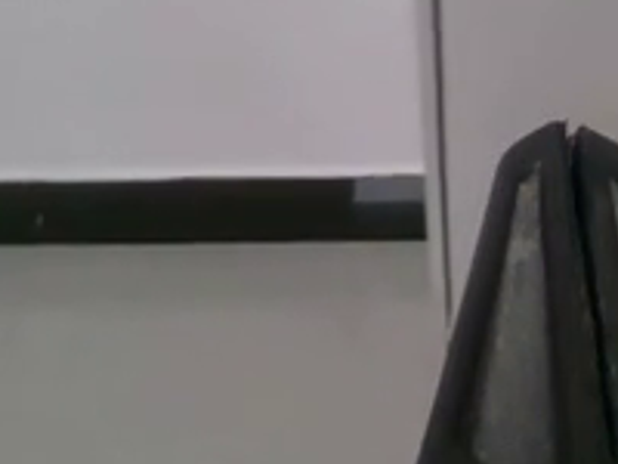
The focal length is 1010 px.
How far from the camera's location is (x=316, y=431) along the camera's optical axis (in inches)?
33.64

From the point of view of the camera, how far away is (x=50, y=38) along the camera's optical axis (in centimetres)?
93.1

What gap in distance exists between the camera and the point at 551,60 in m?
0.578

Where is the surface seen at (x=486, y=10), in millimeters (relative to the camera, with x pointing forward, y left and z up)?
(563, -102, 126)

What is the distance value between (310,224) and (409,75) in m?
0.187

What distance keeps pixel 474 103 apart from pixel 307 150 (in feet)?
1.250

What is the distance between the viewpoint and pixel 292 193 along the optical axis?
38.83 inches

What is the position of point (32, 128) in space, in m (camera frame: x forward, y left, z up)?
(0.990, 0.252, 0.097)

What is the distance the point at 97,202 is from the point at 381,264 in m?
0.280

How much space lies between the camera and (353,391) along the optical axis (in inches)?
34.54

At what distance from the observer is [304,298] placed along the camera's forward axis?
37.70 inches

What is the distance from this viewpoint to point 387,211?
986 millimetres

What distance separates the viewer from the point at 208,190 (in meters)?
0.994

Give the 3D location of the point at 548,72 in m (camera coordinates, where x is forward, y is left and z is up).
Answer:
(0.583, -0.143, 0.095)

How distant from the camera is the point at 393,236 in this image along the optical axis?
3.281 ft
